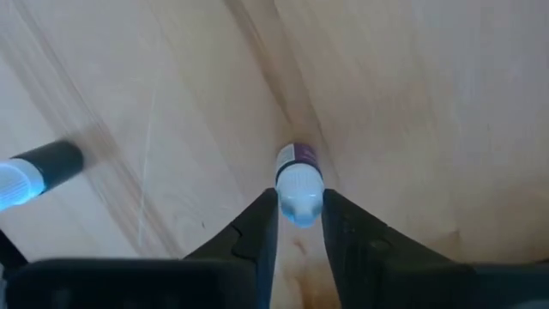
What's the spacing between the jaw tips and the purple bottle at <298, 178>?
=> About 1.6 cm
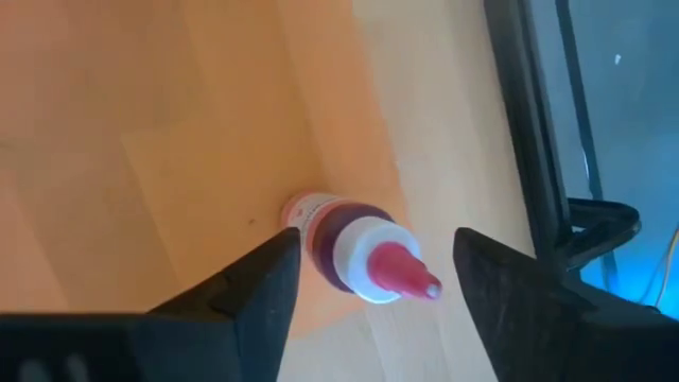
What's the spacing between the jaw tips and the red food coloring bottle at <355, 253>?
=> About 0.9 cm
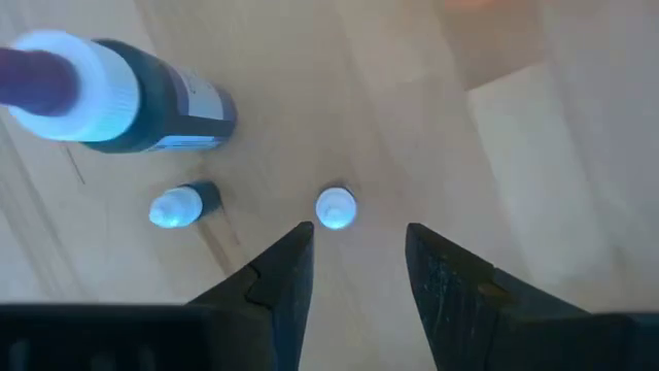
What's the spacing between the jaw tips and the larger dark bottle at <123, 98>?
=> About 7.9 cm
